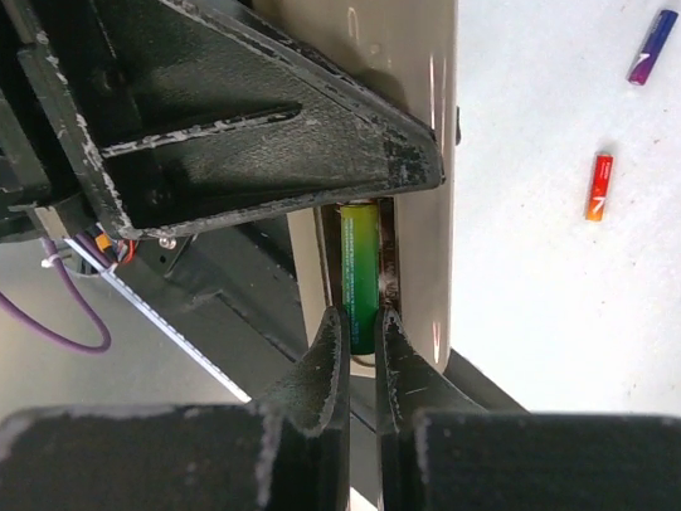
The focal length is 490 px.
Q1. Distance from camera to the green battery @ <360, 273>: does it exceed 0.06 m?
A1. Yes.

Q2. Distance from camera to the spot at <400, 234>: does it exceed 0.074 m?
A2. Yes.

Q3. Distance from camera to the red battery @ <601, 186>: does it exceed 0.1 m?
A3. Yes.

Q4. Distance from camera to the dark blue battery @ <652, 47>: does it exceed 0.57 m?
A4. No.

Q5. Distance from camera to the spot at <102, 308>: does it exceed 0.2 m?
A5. Yes.

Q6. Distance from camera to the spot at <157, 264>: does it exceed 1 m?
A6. No.

